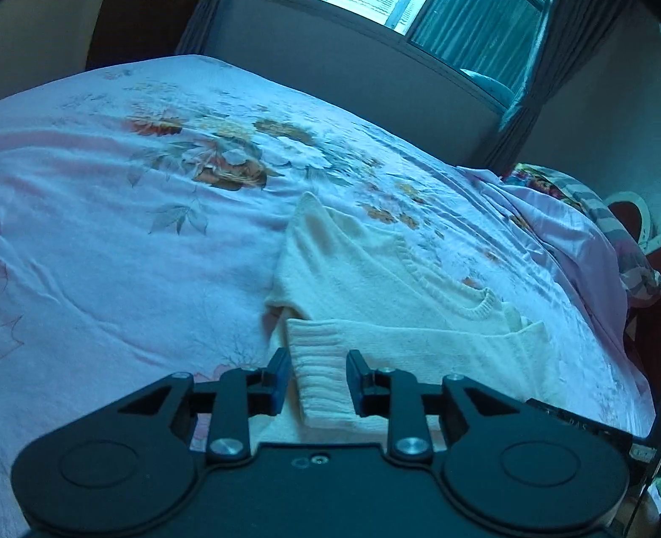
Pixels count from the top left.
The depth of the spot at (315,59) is 1.48 m.
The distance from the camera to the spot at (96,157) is 0.27 m.
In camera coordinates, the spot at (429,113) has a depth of 1.63 m.
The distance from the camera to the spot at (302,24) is 1.37 m.
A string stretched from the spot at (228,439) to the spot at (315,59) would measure 1.88 m.
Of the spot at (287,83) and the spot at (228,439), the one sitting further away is the spot at (287,83).
